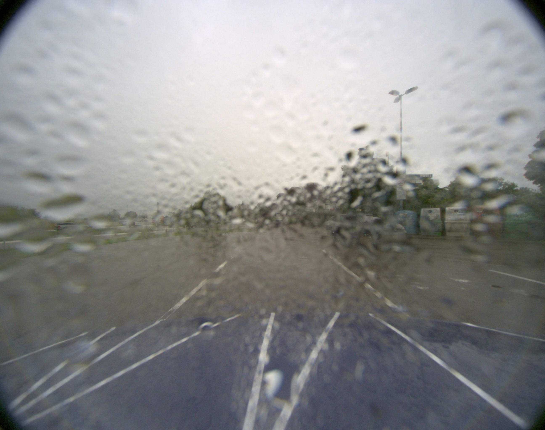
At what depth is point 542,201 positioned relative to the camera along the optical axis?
8534mm

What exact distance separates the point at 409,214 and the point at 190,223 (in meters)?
49.6

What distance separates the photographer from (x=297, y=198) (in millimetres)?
46115

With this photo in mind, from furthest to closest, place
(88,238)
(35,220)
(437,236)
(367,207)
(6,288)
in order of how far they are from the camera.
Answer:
(35,220)
(88,238)
(367,207)
(437,236)
(6,288)

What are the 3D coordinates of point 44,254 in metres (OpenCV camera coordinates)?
(-9.99, 1.63, 8.36)

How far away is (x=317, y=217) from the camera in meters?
40.7

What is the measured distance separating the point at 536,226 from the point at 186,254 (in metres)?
15.6

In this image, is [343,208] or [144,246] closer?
[144,246]

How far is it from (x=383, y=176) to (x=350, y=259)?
40.6ft

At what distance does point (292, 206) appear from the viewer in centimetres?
4714

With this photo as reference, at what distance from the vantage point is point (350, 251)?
8.86 metres

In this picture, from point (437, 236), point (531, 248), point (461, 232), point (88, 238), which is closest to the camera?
point (531, 248)

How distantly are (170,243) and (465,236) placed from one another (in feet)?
56.5

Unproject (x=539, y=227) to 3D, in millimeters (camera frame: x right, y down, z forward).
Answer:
(11629, 453, 8368)

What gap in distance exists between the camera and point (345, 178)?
16998mm

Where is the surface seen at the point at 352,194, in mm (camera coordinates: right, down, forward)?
(6933, -1949, 16721)

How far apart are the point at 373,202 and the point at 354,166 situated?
3.49 m

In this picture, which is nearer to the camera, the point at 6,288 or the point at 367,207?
the point at 6,288

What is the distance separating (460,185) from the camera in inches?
1662

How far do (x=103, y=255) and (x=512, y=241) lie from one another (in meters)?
19.2

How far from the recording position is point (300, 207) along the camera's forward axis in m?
45.3

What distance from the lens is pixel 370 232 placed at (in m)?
8.68

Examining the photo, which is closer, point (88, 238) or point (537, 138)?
point (537, 138)
